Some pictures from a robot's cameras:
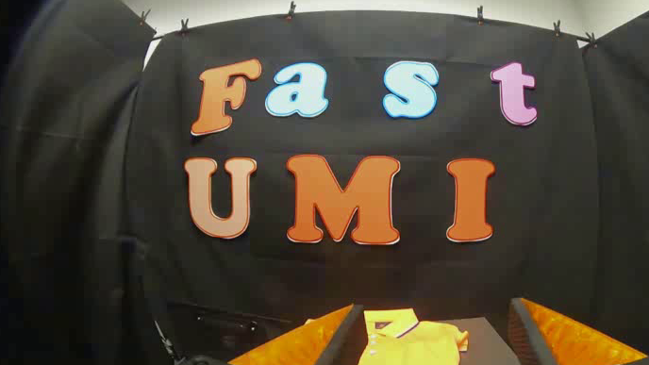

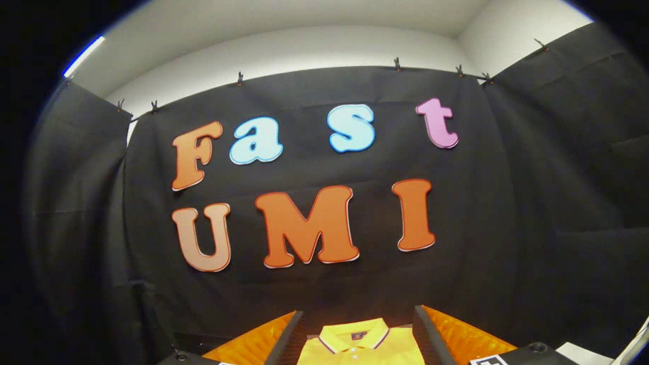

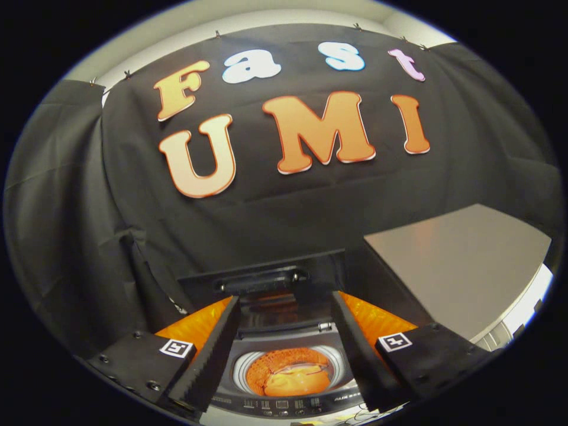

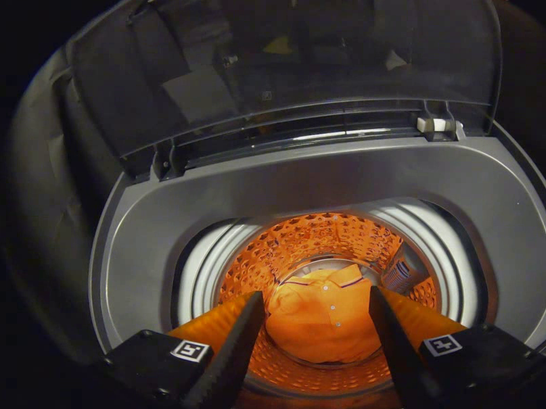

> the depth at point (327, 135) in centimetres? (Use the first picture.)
110.9 centimeters
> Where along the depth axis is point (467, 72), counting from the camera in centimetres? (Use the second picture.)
133.0 centimeters
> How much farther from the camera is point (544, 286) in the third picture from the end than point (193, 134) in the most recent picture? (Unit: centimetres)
48.4 centimeters
